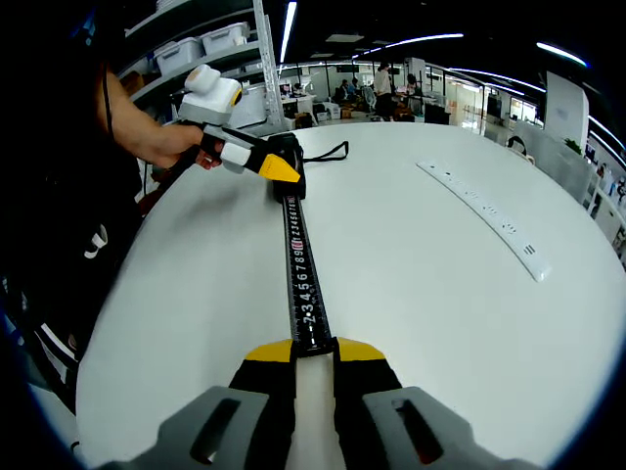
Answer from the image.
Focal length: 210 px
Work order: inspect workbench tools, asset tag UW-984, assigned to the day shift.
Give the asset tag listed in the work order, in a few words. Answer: UW-984
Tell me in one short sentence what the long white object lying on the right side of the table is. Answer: It is a white power strip.
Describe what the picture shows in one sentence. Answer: A gripper holds the end of a black tape measure pulled out across a white table, while a second gripper holds its body, with an office in the background.
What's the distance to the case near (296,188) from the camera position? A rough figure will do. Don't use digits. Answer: Twenty-six centimetres.
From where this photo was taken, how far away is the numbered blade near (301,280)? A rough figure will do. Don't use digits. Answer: Sixteen centimetres.
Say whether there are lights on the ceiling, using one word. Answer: Yes
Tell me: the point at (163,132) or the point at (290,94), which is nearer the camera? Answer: The point at (163,132).
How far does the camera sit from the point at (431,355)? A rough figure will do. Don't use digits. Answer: Eleven centimetres.
